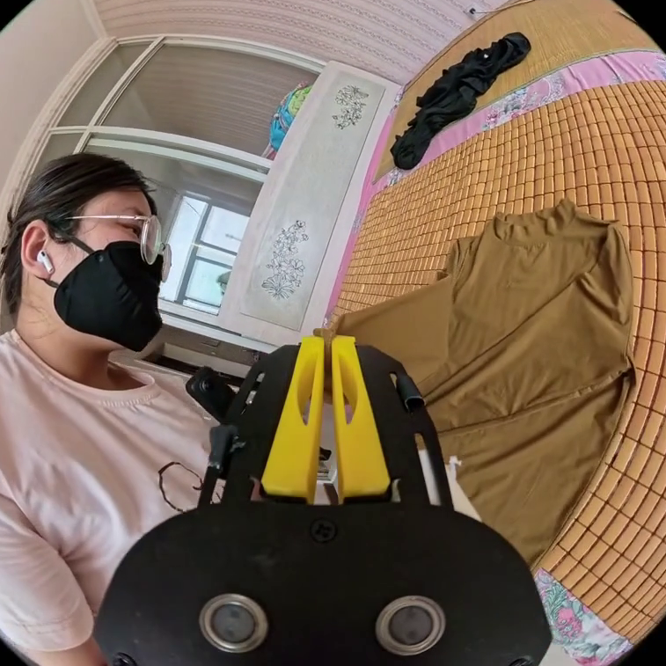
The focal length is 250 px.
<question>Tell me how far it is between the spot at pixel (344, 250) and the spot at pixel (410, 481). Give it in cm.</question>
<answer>Straight-line distance, the spot at pixel (344, 250) to the spot at pixel (410, 481): 125.4 cm.</answer>
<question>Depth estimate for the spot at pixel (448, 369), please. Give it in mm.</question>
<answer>Seen from the camera, the spot at pixel (448, 369) lies at a depth of 419 mm.</answer>
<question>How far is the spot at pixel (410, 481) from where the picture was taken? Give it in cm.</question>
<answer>Relative to the camera, the spot at pixel (410, 481) sits at a depth of 5.8 cm.</answer>
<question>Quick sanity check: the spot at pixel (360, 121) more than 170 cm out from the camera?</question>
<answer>no</answer>
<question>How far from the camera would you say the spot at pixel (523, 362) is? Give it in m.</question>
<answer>The depth of the spot at pixel (523, 362) is 0.297 m.</answer>
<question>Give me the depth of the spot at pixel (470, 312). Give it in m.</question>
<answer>The camera is separated from the spot at pixel (470, 312) by 0.424 m.</answer>
